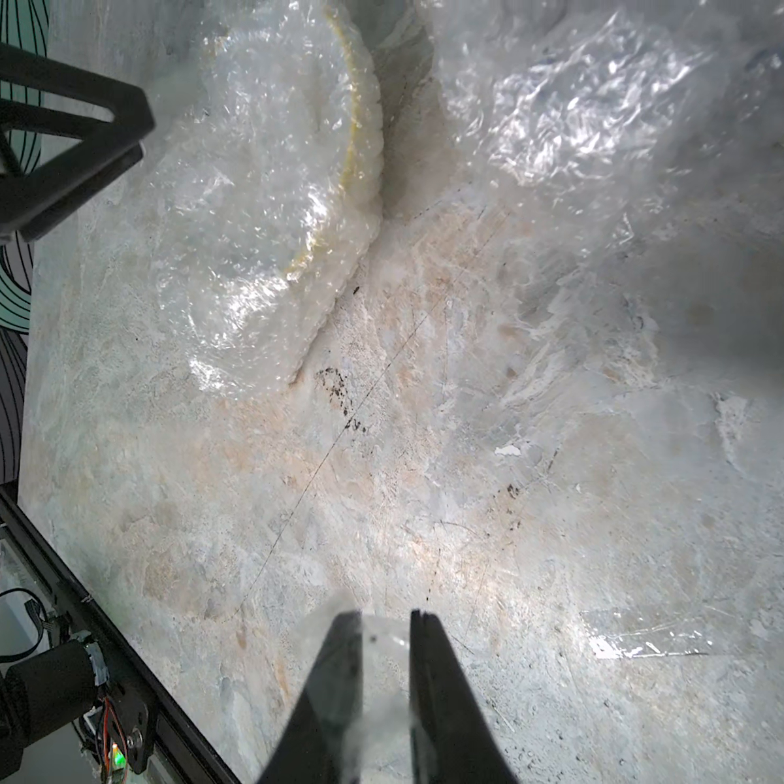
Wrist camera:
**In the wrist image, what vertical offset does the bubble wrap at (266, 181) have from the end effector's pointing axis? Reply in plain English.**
Looks like 7.5 cm up.

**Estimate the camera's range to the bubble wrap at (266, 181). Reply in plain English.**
Close to 24.2 cm.

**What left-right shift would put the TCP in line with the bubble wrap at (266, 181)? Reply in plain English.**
6.1 cm left.

